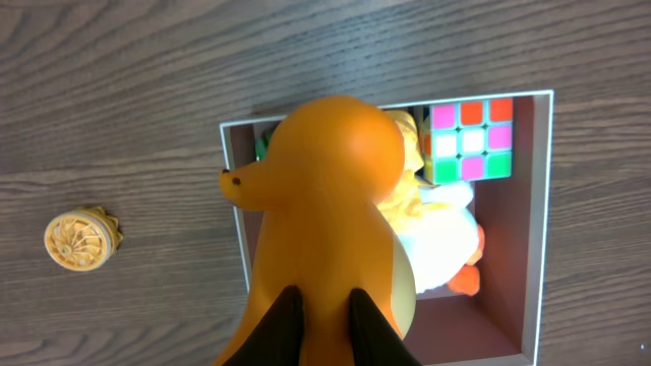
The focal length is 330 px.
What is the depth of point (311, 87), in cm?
26.7
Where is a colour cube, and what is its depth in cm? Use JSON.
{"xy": [466, 127], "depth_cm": 22.2}
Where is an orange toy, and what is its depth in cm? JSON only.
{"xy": [329, 252], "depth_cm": 8.7}
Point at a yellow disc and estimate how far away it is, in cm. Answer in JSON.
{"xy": [82, 235], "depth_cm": 26.8}
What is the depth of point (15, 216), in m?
0.29
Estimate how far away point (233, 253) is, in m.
0.30
